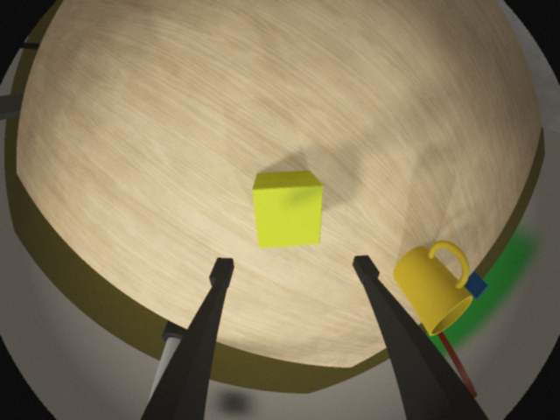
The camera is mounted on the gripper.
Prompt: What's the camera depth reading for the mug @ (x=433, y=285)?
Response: 0.161 m

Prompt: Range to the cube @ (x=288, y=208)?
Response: 0.133 m

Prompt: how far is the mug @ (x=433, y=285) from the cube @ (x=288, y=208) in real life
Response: 0.199 m

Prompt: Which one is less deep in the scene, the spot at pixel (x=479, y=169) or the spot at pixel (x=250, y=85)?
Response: the spot at pixel (x=250, y=85)

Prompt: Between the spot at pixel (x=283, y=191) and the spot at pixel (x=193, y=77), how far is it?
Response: 0.132 m

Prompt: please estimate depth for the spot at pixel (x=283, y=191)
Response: 0.128 m

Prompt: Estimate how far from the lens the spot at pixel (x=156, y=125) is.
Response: 0.144 m

